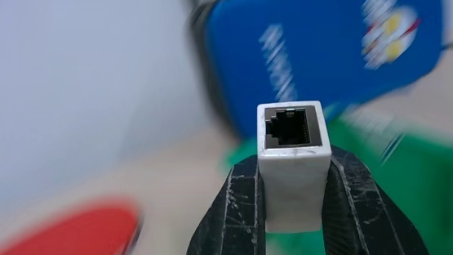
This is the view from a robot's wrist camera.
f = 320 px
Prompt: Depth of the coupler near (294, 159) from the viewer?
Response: 79 millimetres.

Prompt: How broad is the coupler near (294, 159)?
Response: 17 millimetres.

